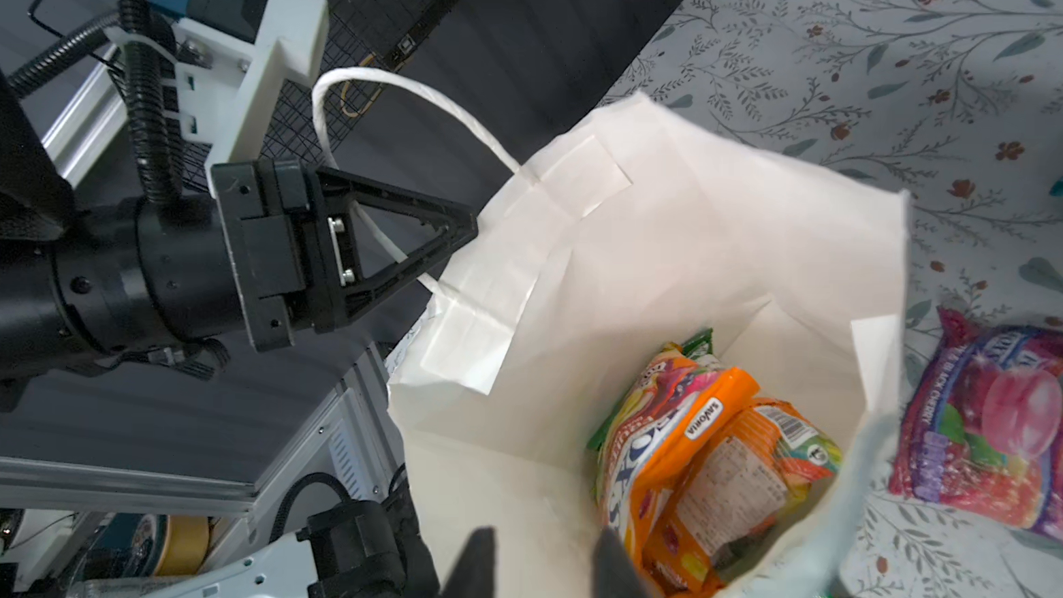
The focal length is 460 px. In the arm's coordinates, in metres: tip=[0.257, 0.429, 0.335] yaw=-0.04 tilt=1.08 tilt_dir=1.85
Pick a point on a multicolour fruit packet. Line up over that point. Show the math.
Multicolour fruit packet: at (1060, 433)
Going straight down, the gripper lands at: (538, 552)
Gap right in the picture ≈ 0.180 m
Gap up in the picture ≈ 0.060 m
Picture right, in the arm's axes = (cos(yaw), sin(yaw)) = (cos(-0.04), sin(-0.04)) = (0.999, -0.040)
Picture up, in the arm's axes = (-sin(yaw), cos(yaw)) = (0.040, 0.999)
Move = gap right × picture right + gap up × picture up = 0.180 × (0.999, -0.040) + 0.060 × (0.040, 0.999) = (0.182, 0.053) m
New position = tip + move = (0.257, 0.429) + (0.182, 0.053) = (0.439, 0.482) m
Distance to move = √(0.182² + 0.053²) = 0.190 m
Lined up before the move (within 0.02 m)? 0.190 ≥ 0.02, so no
